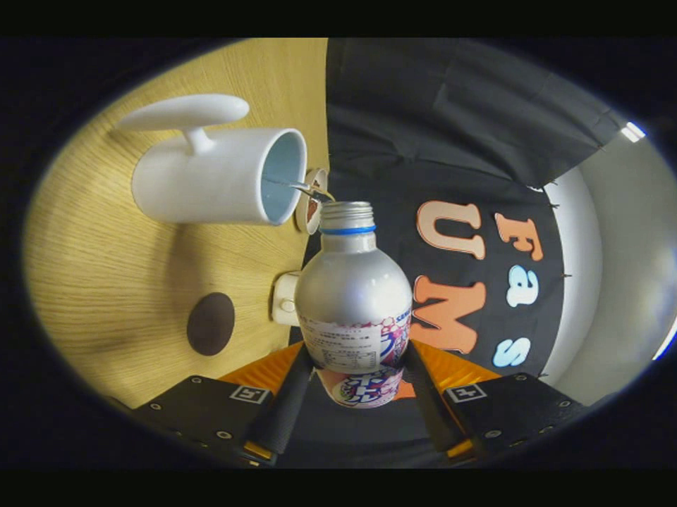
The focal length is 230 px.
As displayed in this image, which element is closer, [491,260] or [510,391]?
[510,391]

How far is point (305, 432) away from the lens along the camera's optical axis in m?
0.714

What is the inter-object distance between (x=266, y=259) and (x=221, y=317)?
0.569 feet

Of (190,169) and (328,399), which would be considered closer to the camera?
(190,169)

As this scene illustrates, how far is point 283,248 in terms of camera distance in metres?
0.529

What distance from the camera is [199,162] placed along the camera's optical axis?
0.103 metres

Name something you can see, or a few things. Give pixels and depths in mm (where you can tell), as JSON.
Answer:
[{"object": "silver bottle", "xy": [352, 289], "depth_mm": 101}, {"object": "wooden table", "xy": [107, 281]}, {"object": "dark brown round coaster", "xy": [210, 322], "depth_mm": 265}, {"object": "white cup", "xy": [212, 180], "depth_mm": 107}]

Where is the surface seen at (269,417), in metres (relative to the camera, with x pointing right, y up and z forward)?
(-0.027, -0.069, 0.062)

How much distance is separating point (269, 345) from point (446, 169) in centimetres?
100.1

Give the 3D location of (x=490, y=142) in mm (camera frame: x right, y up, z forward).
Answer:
(589, 519, 665)

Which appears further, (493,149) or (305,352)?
(493,149)

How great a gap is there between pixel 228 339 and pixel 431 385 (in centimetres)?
33.8

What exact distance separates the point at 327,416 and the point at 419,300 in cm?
68.4

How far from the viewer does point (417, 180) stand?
879 millimetres

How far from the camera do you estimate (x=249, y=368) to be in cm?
10.1

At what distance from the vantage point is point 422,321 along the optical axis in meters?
0.800

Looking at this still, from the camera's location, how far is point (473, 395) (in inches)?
2.44

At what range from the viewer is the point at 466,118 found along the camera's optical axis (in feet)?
1.921
